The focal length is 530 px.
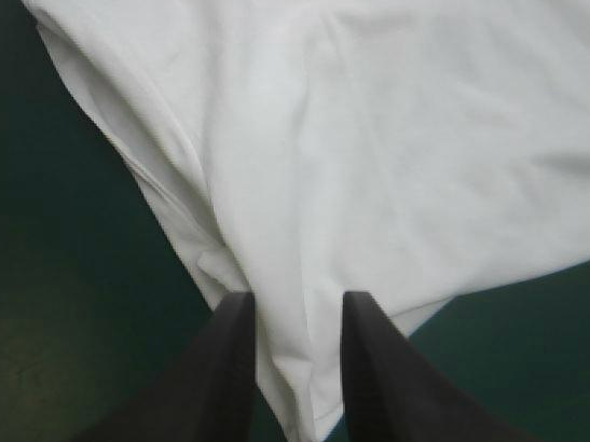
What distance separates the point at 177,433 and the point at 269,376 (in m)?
0.23

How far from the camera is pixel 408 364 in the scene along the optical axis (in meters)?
0.09

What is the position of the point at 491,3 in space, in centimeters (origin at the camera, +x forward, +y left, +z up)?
(30.0, -11.2, 12.5)

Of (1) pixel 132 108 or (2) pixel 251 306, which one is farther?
(1) pixel 132 108

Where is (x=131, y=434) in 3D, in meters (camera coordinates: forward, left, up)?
(0.068, 0.020, -0.026)

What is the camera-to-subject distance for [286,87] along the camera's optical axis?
11.36 inches

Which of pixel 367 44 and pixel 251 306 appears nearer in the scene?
pixel 251 306

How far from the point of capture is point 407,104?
0.30 metres

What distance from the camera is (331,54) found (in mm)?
291

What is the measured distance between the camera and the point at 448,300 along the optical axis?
301 millimetres

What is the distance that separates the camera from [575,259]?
308 millimetres

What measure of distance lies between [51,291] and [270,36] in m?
0.18

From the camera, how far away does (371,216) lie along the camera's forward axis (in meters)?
0.29

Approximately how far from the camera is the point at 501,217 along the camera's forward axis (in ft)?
0.99

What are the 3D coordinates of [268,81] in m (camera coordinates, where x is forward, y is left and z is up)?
(0.288, 0.015, 0.076)

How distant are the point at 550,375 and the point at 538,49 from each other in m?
0.19

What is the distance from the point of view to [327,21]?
0.953ft

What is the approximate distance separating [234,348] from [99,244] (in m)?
0.21

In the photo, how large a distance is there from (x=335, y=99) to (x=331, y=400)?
0.532ft

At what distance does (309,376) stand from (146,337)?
8.7cm

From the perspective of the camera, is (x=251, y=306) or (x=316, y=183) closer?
(x=251, y=306)
